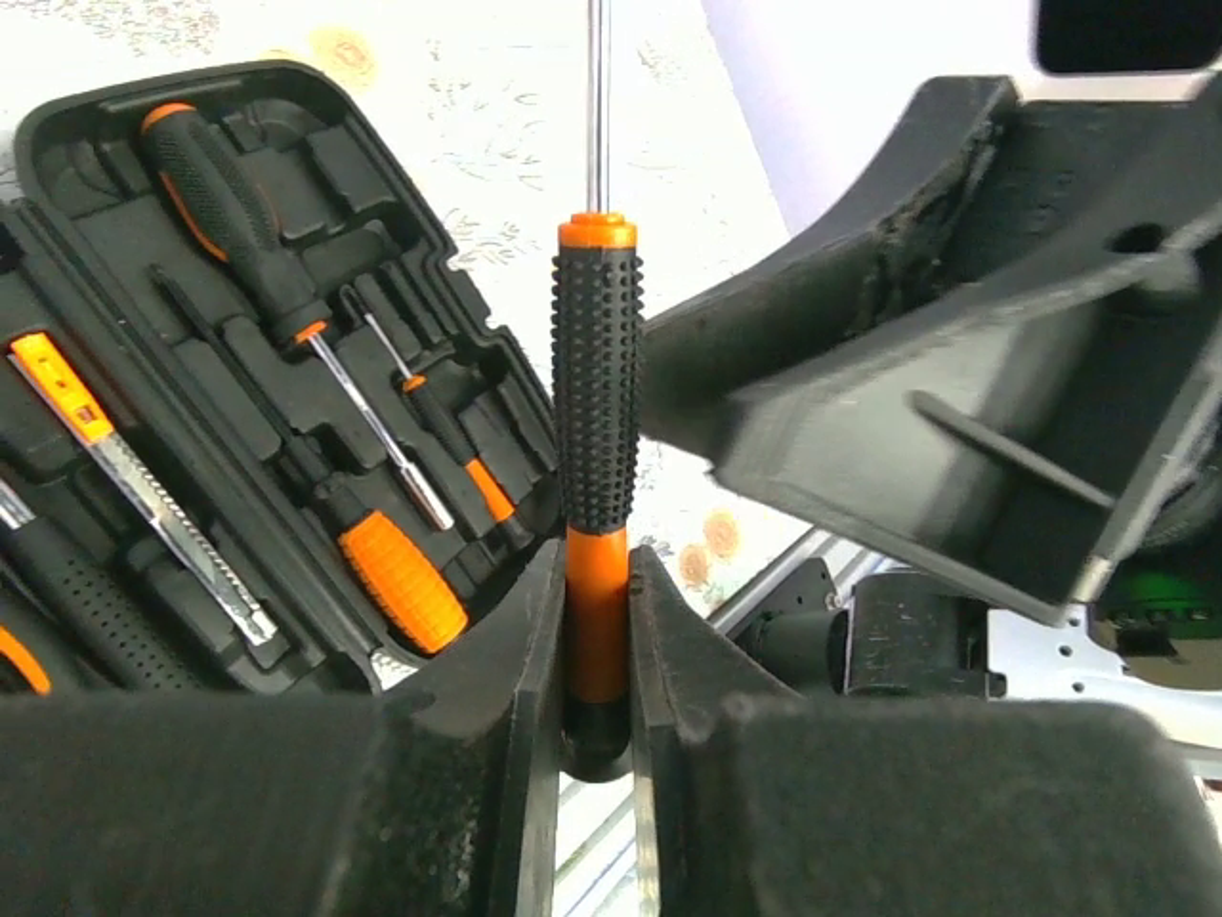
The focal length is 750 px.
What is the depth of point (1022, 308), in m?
0.111
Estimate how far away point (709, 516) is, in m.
0.499
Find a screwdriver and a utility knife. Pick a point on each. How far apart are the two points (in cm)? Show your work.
Screwdriver: at (598, 381), depth ≈ 10.3 cm
Utility knife: at (117, 459), depth ≈ 24.6 cm
Gap in the image plane ≈ 16.5 cm
Depth gap = 24.6 - 10.3 = 14.3 cm
Total distance = sqrt(gap in the image plane^2 + depth gap^2) = sqrt(16.5^2 + 14.3^2) = 21.8 cm
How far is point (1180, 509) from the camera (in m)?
0.191
